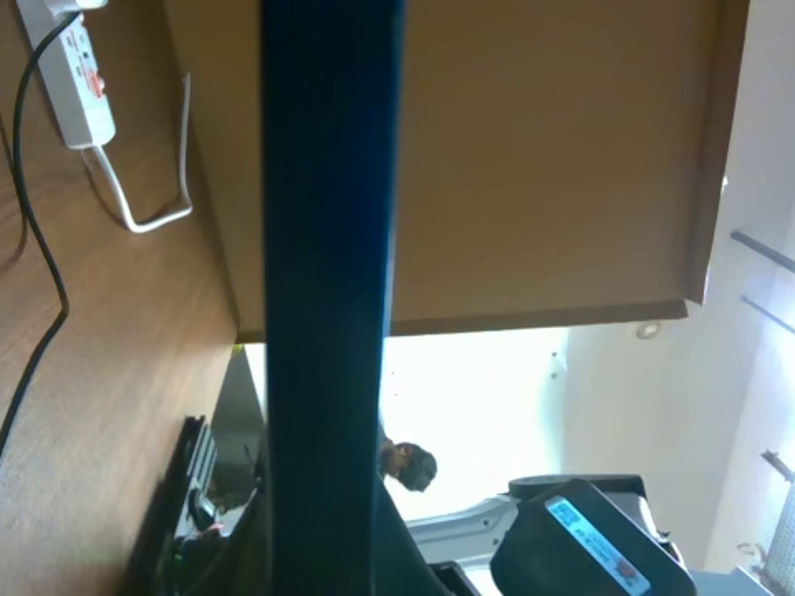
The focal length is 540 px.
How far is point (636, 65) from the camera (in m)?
0.74
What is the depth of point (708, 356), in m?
2.74
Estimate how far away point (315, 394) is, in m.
0.06
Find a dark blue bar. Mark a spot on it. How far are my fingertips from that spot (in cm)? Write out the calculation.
Where the fingertips would meet: at (328, 489), depth ≈ 9.5 cm
Dark blue bar: at (330, 40), depth ≈ 5.0 cm
Ahead = object depth - fingertip depth = 5.0 - 9.5 = -4.5 cm
Right of the fingertips ≈ 0.1 cm
Down from the fingertips ≈ -5.8 cm
Straight-line distance = √(ahead² + right² + down²) = √((-4.5)² + 0.1² + (-5.8)²) = 7.3 cm
